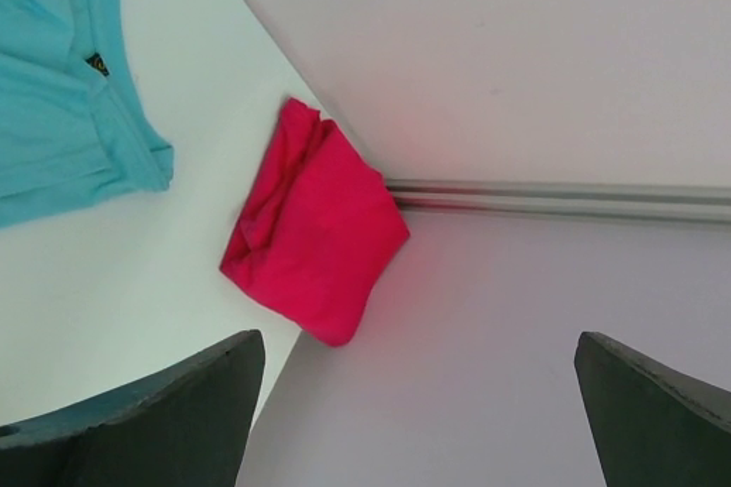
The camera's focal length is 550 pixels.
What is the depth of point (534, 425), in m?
0.481
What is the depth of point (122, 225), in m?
0.442
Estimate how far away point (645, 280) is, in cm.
50.2
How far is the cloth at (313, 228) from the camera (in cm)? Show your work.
Real size ≈ 17.6 cm
Edge pixels: (270, 307), (356, 153)
Size in pixels = √((356 - 270)² + (307 - 153)²) = 176 px
Depth = focal length · real size / size in pixels = 550 · 17.6 / 176 = 55.0 cm
